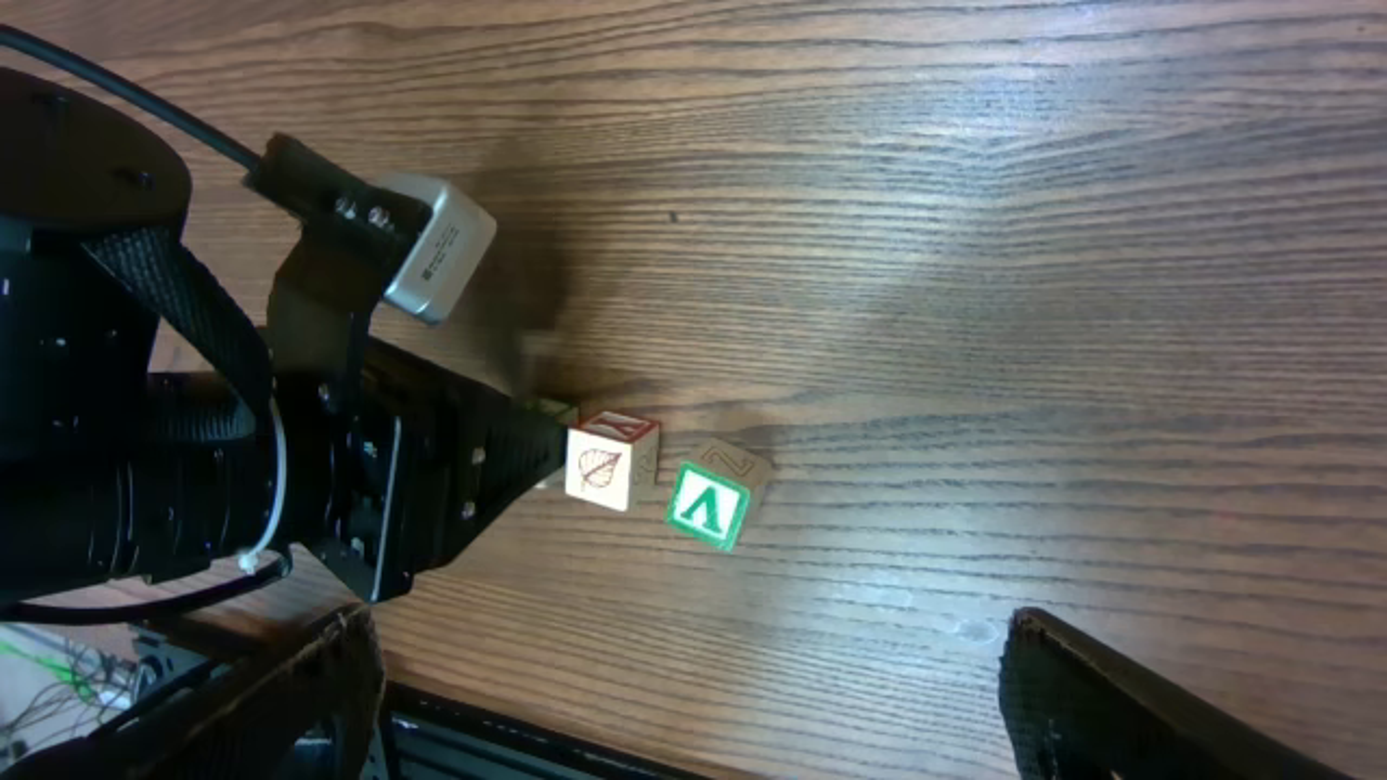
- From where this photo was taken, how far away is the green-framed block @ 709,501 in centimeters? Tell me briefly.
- 27.2 centimetres from the camera.
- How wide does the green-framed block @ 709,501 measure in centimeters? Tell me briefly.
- Close to 2.9 centimetres.
